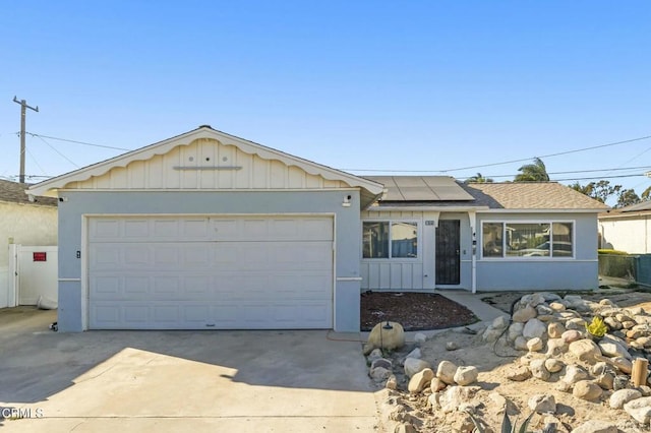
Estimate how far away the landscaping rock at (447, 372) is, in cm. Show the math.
Edges: (448, 360), (444, 382)
Real size ≈ 27.1 cm
Size in the image = √((448 - 444)² + (382 - 360)²) = 22 px
Focal length ≈ 400 px
Distance from the camera = focal length · real size / size in the image = 400 · 27.1 / 22 = 492.7 cm
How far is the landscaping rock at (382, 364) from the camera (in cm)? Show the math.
Edges: (370, 363), (392, 364)
Real size ≈ 31.7 cm
Size in the image = √((392 - 370)² + (364 - 363)²) = 22 px
Distance from the camera = focal length · real size / size in the image = 400 · 31.7 / 22 = 576.4 cm
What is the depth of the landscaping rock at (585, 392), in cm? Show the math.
Edges: (572, 391), (602, 391)
Real size ≈ 31.2 cm
Size in the image = 602 - 572 = 30 px
Distance from the camera = focal length · real size / size in the image = 400 · 31.2 / 30 = 416.0 cm
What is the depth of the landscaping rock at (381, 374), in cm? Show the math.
Edges: (369, 374), (391, 374)
Real size ≈ 29.8 cm
Size in the image = 391 - 369 = 22 px
Distance from the camera = focal length · real size / size in the image = 400 · 29.8 / 22 = 541.8 cm
